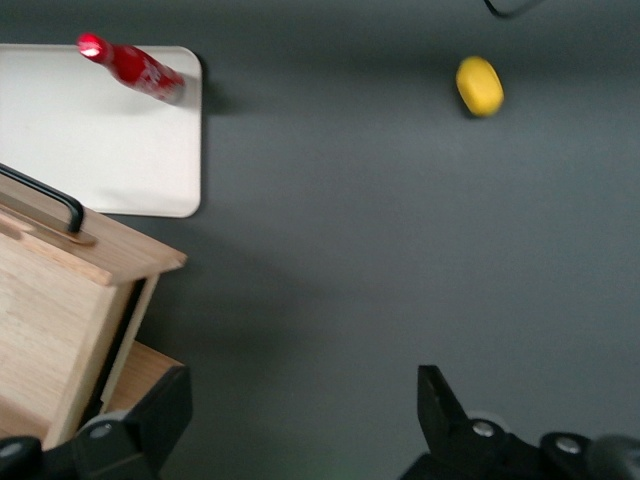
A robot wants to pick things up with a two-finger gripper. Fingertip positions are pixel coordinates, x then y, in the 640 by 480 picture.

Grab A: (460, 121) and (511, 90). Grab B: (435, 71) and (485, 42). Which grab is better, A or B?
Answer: A

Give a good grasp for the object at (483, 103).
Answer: [[451, 73], [502, 105]]

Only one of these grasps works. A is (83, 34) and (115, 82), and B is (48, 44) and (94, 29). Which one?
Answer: A

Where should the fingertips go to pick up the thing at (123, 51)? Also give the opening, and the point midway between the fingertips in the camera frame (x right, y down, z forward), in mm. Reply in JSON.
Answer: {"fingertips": [[103, 76], [119, 38]], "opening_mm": 50, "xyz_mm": [-261, -224, 467]}

